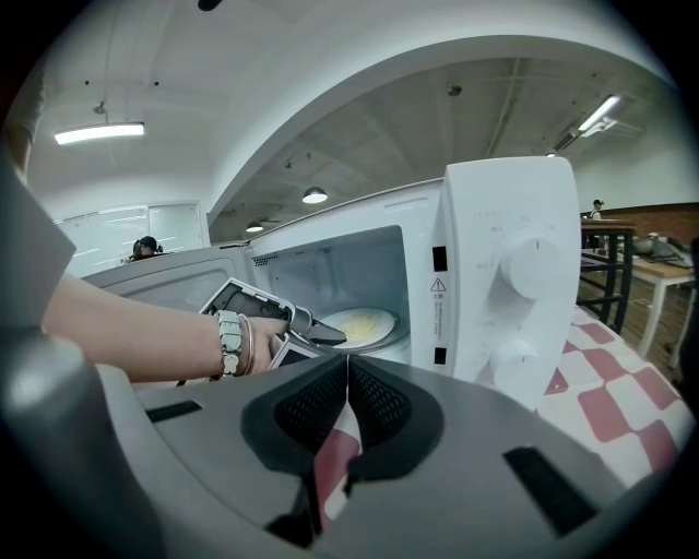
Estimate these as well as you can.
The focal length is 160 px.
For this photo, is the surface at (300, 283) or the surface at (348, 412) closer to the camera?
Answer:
surface at (348, 412)
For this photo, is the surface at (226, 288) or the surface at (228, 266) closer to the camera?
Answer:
surface at (226, 288)
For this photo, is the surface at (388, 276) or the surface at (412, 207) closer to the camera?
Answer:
surface at (412, 207)
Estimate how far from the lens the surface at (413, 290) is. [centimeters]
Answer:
15.6
